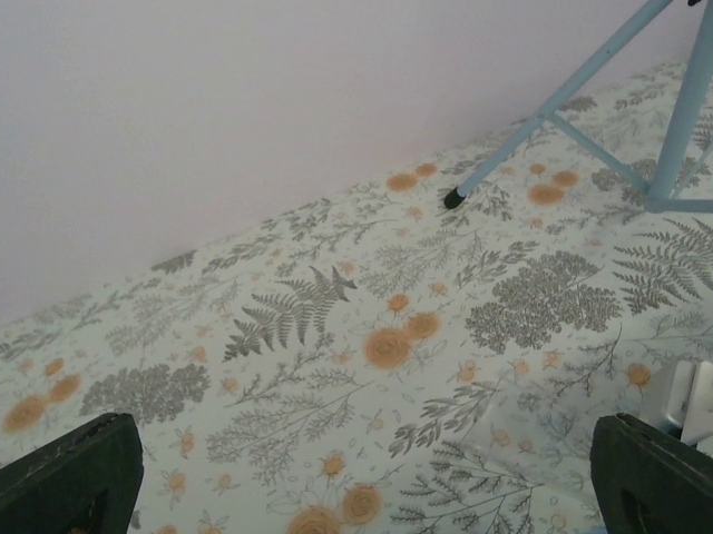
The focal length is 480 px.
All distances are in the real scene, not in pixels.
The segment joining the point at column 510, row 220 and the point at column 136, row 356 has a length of 44 centimetres.
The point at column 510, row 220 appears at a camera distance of 55 centimetres.
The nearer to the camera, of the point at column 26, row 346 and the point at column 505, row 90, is the point at column 26, row 346.
